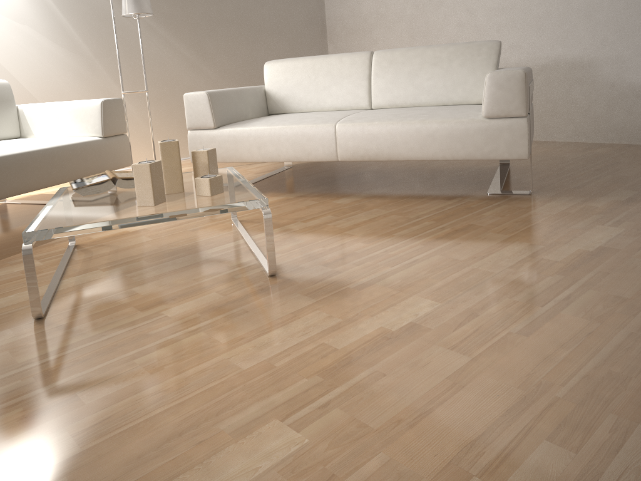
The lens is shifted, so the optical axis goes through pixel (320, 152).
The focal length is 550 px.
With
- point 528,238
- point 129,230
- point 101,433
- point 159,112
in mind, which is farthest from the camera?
point 159,112

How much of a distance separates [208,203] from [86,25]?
291 centimetres

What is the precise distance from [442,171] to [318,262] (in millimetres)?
1611

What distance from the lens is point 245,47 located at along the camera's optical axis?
4988 millimetres

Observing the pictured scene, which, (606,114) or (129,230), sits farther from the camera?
(606,114)

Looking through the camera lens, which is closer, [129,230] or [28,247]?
[28,247]

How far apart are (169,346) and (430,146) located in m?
1.56

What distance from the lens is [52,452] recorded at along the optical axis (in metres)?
0.96

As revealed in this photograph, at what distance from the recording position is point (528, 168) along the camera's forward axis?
10.3 ft

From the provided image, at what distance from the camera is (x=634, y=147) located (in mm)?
3559

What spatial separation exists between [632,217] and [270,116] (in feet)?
6.48

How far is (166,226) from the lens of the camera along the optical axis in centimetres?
246

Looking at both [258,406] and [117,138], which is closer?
[258,406]

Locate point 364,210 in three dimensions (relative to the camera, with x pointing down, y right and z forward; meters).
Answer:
(0.26, 0.20, 2.47)

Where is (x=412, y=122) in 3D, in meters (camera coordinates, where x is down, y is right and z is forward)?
(-0.14, 0.43, 2.55)

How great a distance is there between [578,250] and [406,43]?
343 centimetres

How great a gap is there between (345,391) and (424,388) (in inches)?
6.1

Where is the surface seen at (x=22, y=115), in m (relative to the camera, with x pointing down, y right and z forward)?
(-0.21, -1.71, 3.15)

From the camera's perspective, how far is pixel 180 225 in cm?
245

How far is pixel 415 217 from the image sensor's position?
2292 millimetres

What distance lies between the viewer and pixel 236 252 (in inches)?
79.0

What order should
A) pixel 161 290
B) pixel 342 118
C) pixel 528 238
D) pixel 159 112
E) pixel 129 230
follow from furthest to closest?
pixel 159 112 > pixel 342 118 > pixel 129 230 > pixel 528 238 > pixel 161 290

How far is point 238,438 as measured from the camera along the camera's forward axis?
962 mm
